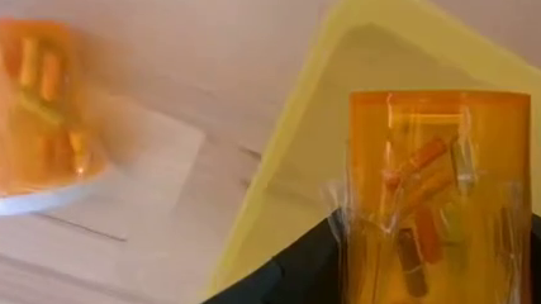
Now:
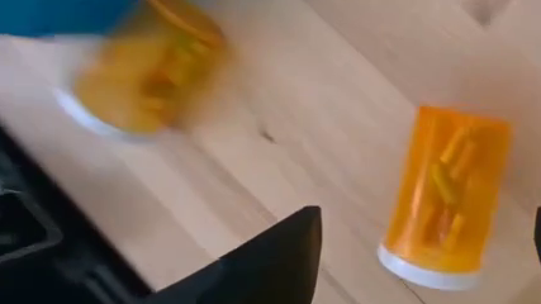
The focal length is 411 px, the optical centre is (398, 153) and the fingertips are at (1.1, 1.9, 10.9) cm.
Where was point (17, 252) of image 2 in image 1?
out of view
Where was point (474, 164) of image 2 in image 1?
[62, 76]
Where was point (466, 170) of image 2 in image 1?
[58, 86]
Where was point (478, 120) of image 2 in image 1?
[36, 27]
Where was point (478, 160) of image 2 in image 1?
[64, 71]
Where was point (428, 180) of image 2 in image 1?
[16, 110]
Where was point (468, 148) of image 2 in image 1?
[48, 63]
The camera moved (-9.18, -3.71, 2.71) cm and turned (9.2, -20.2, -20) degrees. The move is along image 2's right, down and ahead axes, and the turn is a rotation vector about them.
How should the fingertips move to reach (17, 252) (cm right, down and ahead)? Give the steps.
Match in image 1: out of view, so can't triangulate
Depth ~ 21.6 cm
Right of the camera ~ -20.3 cm
Down from the camera ~ 5.3 cm
From the fingertips = (right, down, depth) - fingertips = (-20.3, 5.3, 21.6) - (1.1, 1.9, 10.9) = (-21.4, 3.4, 10.7) cm
If I closed now, would that point be between the fingertips? no
